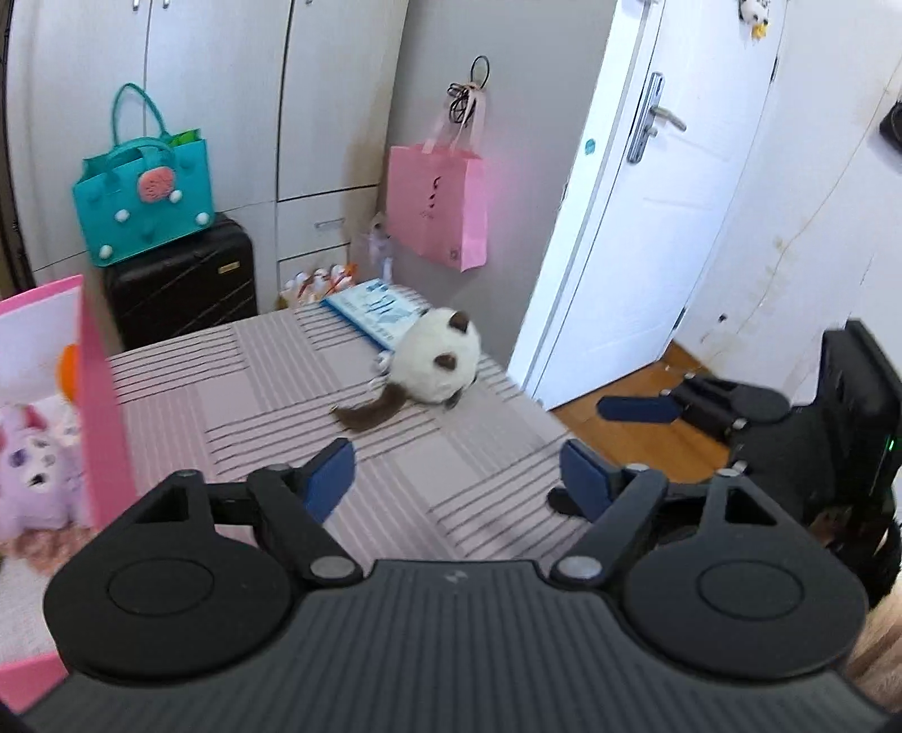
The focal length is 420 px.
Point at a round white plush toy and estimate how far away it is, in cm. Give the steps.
Pixel: (437, 357)
Endpoints: (379, 424), (472, 324)
Span in pixels = sqrt((472 - 379)^2 + (424 - 324)^2) = 137 px
Actual span: about 11.3 cm
Depth = focal length * actual span / span in pixels = 420 * 11.3 / 137 = 34.6 cm
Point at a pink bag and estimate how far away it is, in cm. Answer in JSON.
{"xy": [437, 202], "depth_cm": 95.4}
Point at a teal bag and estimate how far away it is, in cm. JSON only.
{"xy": [142, 194], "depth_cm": 58.8}
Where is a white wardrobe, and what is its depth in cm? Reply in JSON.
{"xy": [283, 85], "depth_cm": 82.5}
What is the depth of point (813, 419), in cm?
17.4
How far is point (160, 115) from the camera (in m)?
0.651
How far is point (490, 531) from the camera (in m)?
0.278
